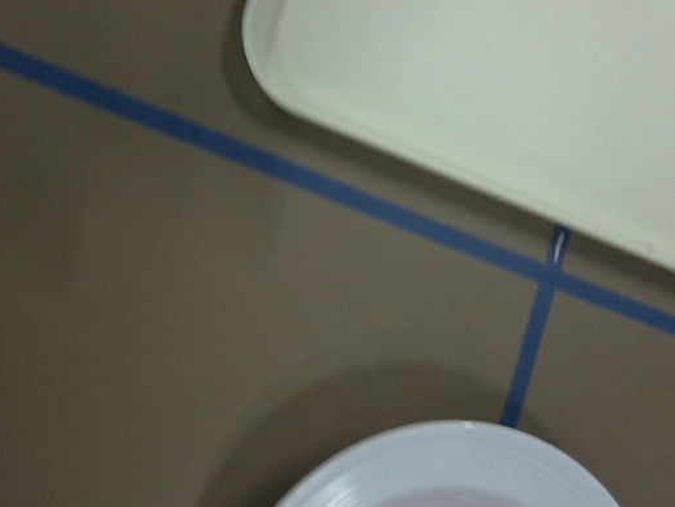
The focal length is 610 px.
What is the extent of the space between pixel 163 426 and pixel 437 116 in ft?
0.643

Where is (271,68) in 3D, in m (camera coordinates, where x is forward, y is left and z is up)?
(0.278, 0.030, 0.085)

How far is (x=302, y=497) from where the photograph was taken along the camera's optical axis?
24.9 cm

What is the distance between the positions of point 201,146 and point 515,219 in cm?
16.0

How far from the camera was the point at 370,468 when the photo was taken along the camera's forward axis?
258 mm

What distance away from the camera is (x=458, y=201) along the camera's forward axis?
0.306 m

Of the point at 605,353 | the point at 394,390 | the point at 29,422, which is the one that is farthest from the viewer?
the point at 605,353

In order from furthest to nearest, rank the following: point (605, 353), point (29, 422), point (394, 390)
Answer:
point (605, 353)
point (394, 390)
point (29, 422)

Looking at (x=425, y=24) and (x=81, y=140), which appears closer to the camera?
(x=81, y=140)

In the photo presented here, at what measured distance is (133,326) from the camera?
26.9 cm

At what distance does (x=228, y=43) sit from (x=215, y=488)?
20.5cm

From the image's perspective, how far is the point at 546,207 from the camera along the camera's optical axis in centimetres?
31.0

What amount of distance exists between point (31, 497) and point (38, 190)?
13.3 cm

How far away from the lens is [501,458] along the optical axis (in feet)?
0.897

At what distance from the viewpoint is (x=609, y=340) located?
12.71 inches

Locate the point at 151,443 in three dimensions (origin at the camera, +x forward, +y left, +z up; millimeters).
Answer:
(268, 83, -85)

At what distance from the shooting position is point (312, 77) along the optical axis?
286mm

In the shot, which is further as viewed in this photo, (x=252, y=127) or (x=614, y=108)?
(x=614, y=108)

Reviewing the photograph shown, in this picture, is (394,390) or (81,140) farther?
(394,390)

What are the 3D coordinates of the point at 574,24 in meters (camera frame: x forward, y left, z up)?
(0.322, -0.123, 0.120)

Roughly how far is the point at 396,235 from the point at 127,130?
0.135 m

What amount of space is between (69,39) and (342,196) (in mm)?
141

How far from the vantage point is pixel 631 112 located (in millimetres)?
328
